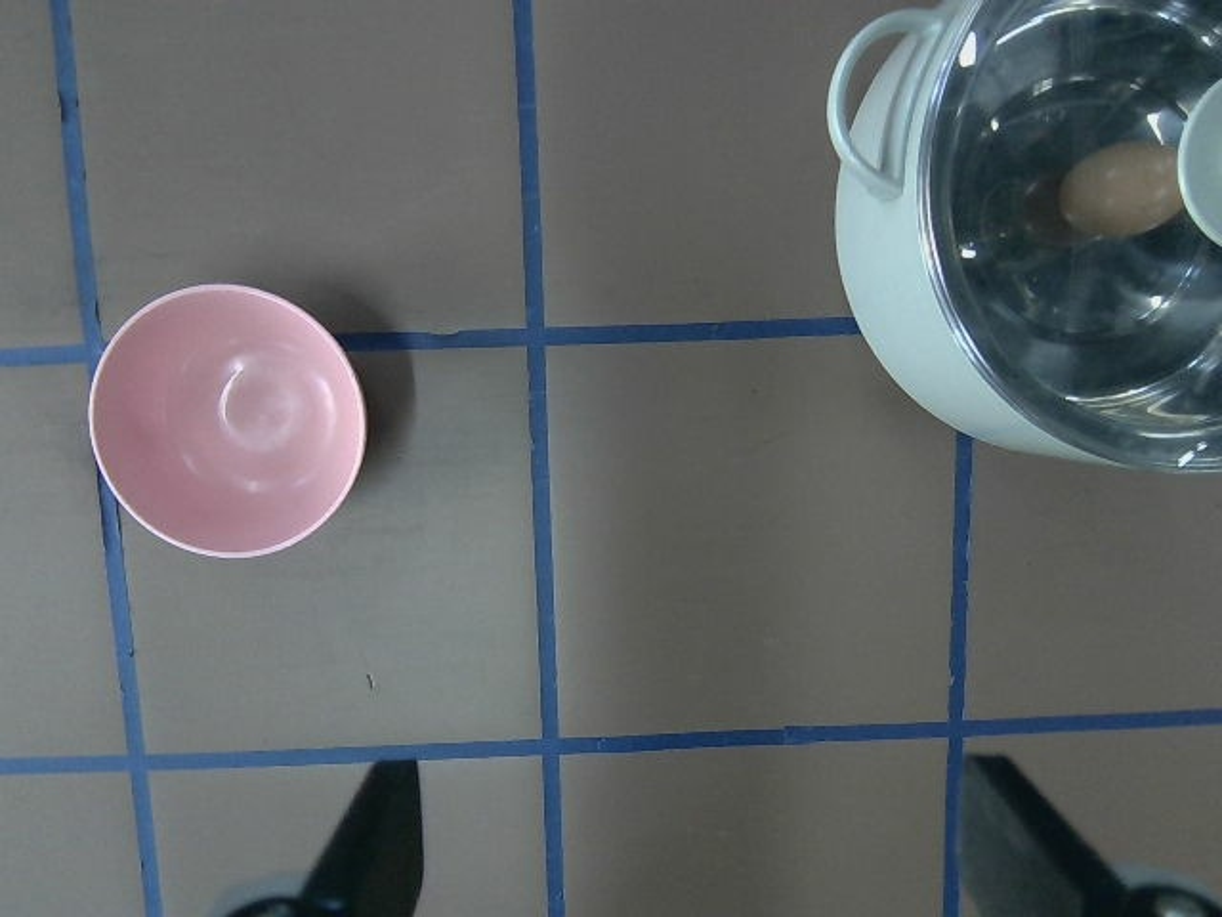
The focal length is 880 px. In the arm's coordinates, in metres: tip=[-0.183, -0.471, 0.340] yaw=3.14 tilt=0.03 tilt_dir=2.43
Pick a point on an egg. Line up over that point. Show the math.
Egg: pixel (1121, 191)
Where the gripper would land: (626, 490)
Offset right in the image: about 0.229 m
Offset up in the image: about 0.149 m
Image right, in the arm's axes = (cos(yaw), sin(yaw)) = (cos(3.14), sin(3.14)) = (-1.000, 0.002)
Image up, in the arm's axes = (-sin(yaw), cos(yaw)) = (-0.002, -1.000)
Move = offset right * image right + offset up * image up = 0.229 * (-1.000, 0.002) + 0.149 * (-0.002, -1.000) = (-0.229, -0.149) m
Goal = tip + move = (-0.183, -0.471) + (-0.229, -0.149) = (-0.412, -0.620) m
Length of the move = sqrt((-0.229)^2 + (-0.149)^2) = 0.273 m
Lined up before moving (within 0.02 m)? 0.273 >= 0.02, so no
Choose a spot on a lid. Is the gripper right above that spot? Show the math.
Lid: pixel (1093, 329)
Where the gripper would land: (626, 490)
Offset right in the image: about 0.238 m
Offset up in the image: about 0.086 m
Image right, in the arm's axes = (cos(yaw), sin(yaw)) = (cos(3.14), sin(3.14)) = (-1.000, 0.002)
Image up, in the arm's axes = (-sin(yaw), cos(yaw)) = (-0.002, -1.000)
Move = offset right * image right + offset up * image up = 0.238 * (-1.000, 0.002) + 0.086 * (-0.002, -1.000) = (-0.238, -0.086) m
Goal = tip + move = (-0.183, -0.471) + (-0.238, -0.086) = (-0.421, -0.557) m
Length of the move = sqrt((-0.238)^2 + (-0.086)^2) = 0.253 m
Lined up (within 0.02 m)? 0.253 >= 0.02, so no
